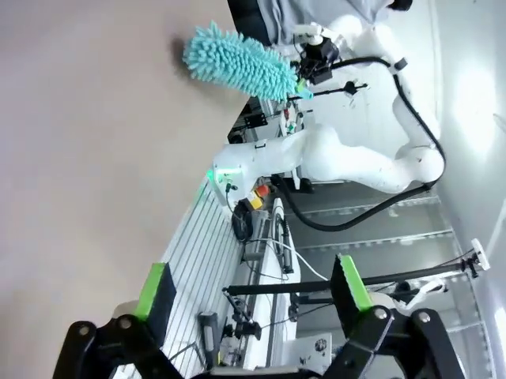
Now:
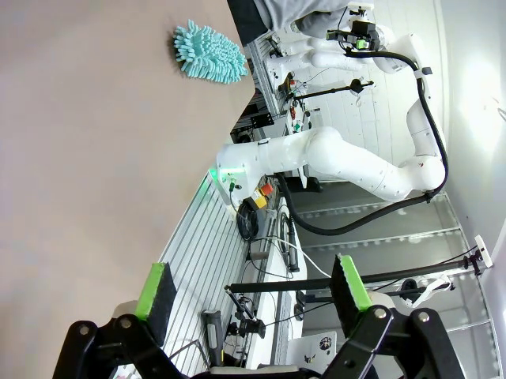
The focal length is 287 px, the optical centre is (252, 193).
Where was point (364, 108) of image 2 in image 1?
[358, 110]
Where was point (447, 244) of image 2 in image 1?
[438, 247]
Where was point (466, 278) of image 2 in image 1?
[458, 280]
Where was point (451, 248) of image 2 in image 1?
[443, 251]
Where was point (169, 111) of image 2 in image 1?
[170, 110]
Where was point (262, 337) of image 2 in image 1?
[258, 339]
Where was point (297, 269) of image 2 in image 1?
[291, 271]
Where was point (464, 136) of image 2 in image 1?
[457, 139]
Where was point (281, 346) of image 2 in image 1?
[276, 348]
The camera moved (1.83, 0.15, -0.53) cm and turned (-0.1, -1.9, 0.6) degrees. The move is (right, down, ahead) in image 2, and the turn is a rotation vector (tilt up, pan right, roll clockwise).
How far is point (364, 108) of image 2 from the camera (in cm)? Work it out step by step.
In image 1: (358, 110)
Lens distortion: too large to triangulate
Depth by eye ≈ 307.6 cm
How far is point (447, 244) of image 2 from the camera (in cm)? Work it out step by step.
In image 1: (438, 247)
Lens distortion: too large to triangulate
Depth by eye ≈ 298.5 cm
